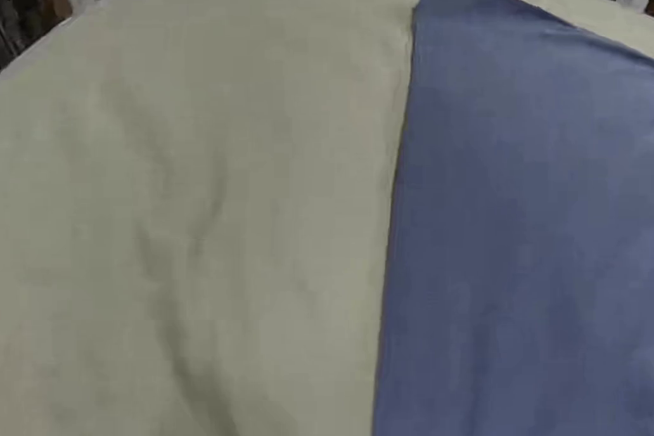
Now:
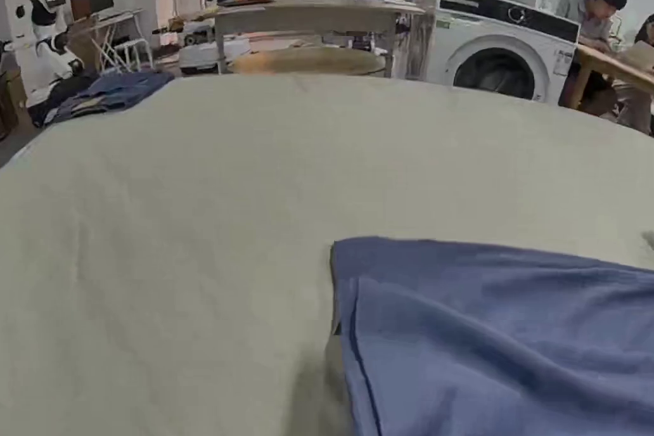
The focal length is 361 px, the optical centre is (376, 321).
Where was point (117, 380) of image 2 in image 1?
[113, 142]
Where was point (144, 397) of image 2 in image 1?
[139, 151]
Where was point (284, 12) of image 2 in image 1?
out of view
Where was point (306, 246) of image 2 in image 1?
[365, 33]
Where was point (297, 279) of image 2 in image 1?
[351, 53]
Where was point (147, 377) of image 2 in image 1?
[148, 133]
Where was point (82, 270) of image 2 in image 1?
[106, 71]
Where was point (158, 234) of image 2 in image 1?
[195, 34]
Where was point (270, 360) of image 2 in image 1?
[305, 109]
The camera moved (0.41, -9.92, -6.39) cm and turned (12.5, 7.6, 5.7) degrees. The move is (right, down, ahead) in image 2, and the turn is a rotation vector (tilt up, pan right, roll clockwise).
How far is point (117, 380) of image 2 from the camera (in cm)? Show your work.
Match in image 1: (113, 142)
Lens distortion: too large to triangulate
Depth by eye ≈ 22.1 cm
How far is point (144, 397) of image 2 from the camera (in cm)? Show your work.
Match in image 1: (139, 151)
Lens distortion: too large to triangulate
Depth by eye ≈ 21.7 cm
